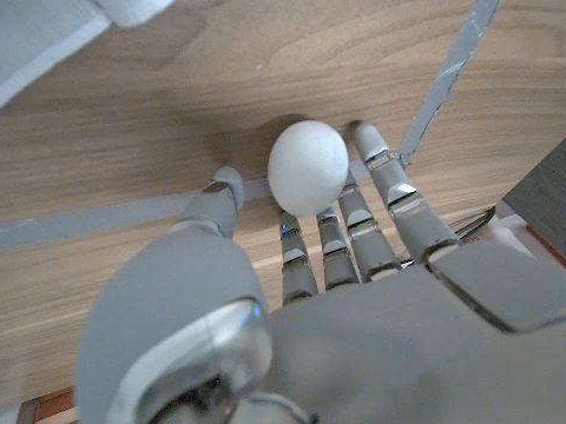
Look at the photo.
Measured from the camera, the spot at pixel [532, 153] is 29.1 cm away.
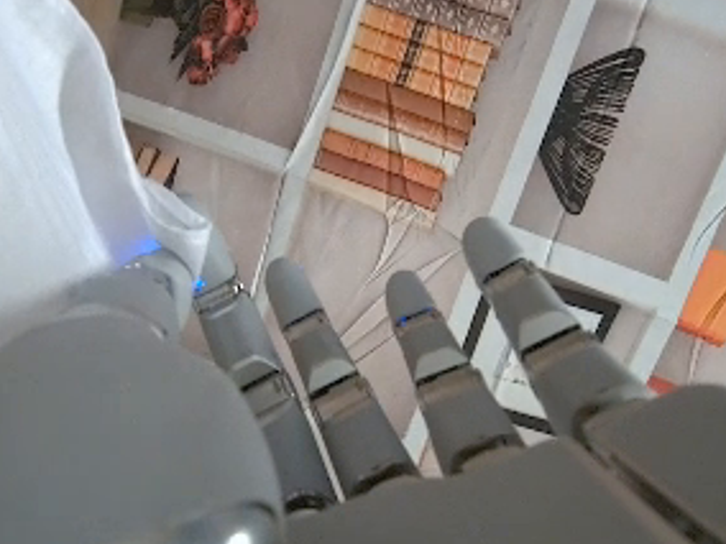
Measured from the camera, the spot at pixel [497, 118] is 46.3 cm away.
